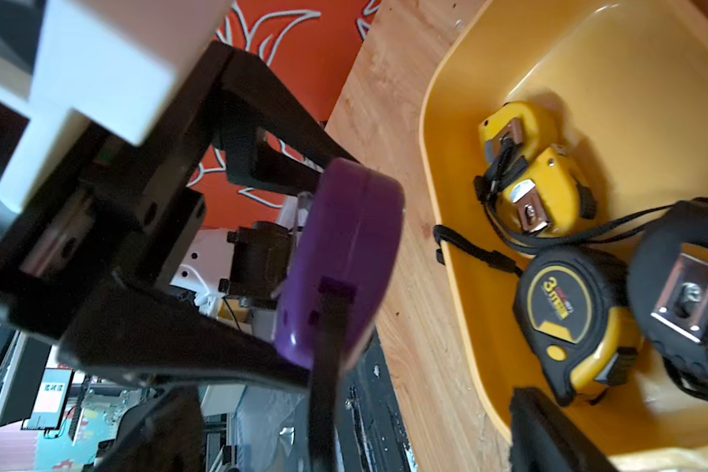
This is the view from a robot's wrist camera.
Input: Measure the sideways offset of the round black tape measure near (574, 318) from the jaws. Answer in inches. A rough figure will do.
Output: Around 4 in to the right.
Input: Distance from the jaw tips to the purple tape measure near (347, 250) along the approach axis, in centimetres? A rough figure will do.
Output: Roughly 3 cm ahead of the tips.
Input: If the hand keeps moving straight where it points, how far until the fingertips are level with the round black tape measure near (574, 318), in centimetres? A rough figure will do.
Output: That'd be 9 cm.
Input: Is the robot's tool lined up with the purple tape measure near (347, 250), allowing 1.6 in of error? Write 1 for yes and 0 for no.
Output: 1
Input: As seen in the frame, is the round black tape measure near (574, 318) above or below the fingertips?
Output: In the frame, the round black tape measure near (574, 318) is above the fingertips.
